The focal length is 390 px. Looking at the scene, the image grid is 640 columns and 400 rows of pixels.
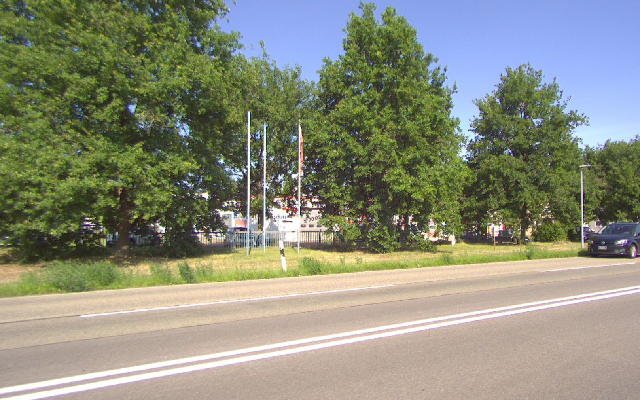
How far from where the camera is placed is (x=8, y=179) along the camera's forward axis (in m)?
12.9

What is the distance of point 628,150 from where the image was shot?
38700 mm

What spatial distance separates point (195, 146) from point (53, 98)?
5.90 metres

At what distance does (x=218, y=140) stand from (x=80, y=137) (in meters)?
7.04

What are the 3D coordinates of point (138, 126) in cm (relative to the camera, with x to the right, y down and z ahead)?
(-691, -268, 1518)

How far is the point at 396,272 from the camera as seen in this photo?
37.0 feet

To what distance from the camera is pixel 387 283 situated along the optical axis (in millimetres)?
8976

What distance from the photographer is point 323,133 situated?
2072 cm

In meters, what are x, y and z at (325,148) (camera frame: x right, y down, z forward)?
(0.30, -2.66, 21.04)

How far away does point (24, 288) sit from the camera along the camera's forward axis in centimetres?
862

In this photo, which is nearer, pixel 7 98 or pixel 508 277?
pixel 508 277

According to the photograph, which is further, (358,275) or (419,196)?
(419,196)

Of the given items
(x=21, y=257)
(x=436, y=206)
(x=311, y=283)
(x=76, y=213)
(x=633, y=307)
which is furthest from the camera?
(x=436, y=206)

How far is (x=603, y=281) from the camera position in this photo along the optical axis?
892cm

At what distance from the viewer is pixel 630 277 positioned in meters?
9.52

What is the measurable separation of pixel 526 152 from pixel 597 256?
1446cm

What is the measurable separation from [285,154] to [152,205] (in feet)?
42.9

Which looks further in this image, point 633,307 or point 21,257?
point 21,257

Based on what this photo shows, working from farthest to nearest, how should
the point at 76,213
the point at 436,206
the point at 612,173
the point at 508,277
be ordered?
the point at 612,173 > the point at 436,206 > the point at 76,213 > the point at 508,277

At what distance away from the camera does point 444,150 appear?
29013 millimetres

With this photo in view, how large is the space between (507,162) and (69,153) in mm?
27089

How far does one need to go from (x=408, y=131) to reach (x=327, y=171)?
4801mm

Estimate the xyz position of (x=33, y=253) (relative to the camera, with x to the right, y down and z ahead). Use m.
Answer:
(-12.17, 2.21, 16.88)
